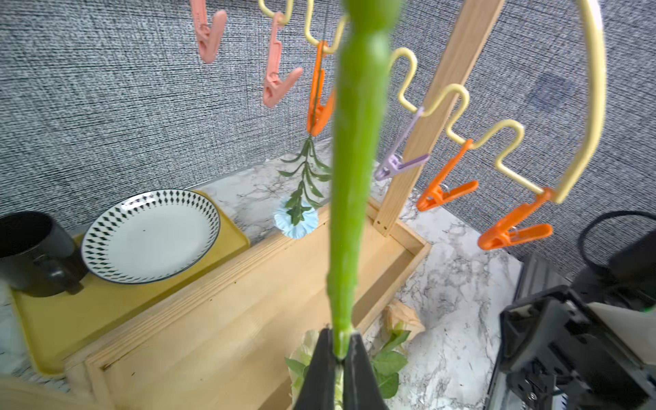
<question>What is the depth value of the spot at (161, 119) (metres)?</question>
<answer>0.460 m from the camera.</answer>
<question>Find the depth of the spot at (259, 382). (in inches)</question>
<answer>Approximately 13.0 in.</answer>
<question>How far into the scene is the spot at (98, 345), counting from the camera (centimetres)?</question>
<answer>The camera is 28.4 cm from the spot at (98, 345).</answer>
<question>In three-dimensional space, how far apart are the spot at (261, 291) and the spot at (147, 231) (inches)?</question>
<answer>I get 9.8 in.</answer>
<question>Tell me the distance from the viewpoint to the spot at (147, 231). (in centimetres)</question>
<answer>Somewhere near 43.8 cm.</answer>
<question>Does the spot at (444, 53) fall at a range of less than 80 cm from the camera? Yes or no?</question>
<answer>yes</answer>
